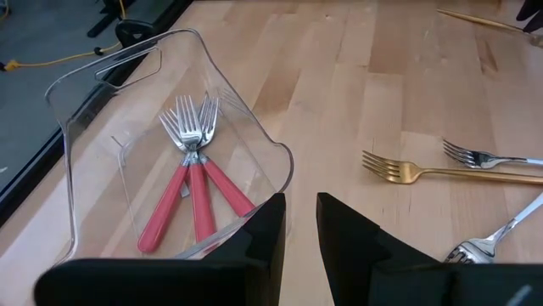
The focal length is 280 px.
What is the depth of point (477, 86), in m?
0.339
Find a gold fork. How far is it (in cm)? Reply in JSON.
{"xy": [400, 172], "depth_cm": 28.2}
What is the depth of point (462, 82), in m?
0.347
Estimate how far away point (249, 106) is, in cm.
37.7
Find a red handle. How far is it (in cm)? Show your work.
Position in the image: (153, 233)
Edges: (144, 252), (187, 166)
Size in the image = sqrt((187 - 144)**2 + (252 - 166)**2) = 96 px
Physical size ~ 9.8 cm
Depth = focal length * physical size / size in the image = 280 * 9.8 / 96 = 28.6 cm
